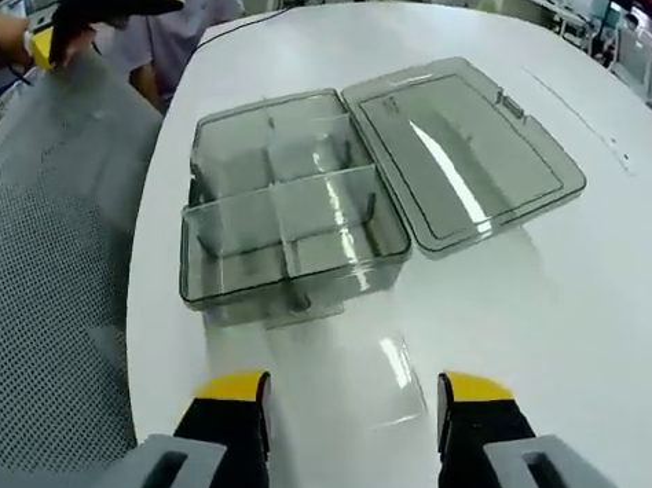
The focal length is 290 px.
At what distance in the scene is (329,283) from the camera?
0.457 ft

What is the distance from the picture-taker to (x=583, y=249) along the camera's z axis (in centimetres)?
17.4

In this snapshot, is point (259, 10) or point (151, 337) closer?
point (151, 337)

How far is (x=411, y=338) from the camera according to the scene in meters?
0.156

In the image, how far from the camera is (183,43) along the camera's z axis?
2.290ft

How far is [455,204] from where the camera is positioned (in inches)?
5.99

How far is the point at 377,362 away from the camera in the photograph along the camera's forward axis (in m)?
0.151

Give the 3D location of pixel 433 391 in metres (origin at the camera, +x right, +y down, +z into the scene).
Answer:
(0.059, 0.082, 0.139)

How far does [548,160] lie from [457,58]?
0.132m

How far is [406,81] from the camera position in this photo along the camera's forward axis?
21.3 centimetres

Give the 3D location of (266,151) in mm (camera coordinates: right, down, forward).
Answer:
(-54, -82, 247)

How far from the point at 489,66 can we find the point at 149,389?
576 millimetres

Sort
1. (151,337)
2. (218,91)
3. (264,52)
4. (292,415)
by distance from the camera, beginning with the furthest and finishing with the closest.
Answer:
(264,52), (218,91), (151,337), (292,415)

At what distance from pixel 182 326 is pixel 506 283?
219 millimetres

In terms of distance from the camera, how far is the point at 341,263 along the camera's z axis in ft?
0.602

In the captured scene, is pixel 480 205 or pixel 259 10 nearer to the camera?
pixel 480 205

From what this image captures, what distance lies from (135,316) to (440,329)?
0.208 meters
